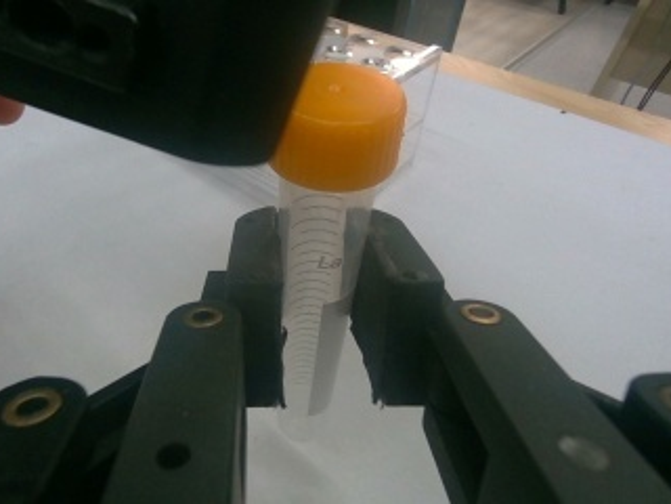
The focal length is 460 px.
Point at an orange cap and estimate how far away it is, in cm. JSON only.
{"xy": [340, 127], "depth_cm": 6.3}
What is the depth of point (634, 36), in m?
1.186
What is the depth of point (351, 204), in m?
0.074
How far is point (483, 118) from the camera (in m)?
0.339
